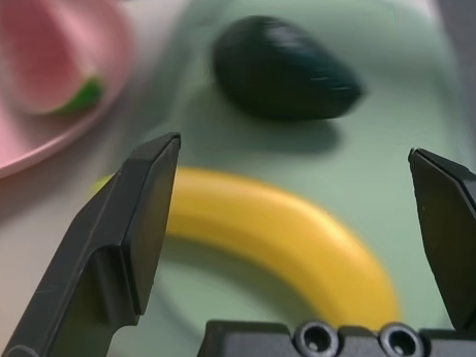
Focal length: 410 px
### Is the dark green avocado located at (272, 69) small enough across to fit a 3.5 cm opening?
No

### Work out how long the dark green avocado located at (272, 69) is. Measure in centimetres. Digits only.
8.1

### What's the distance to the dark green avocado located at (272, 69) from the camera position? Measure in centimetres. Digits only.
22.9

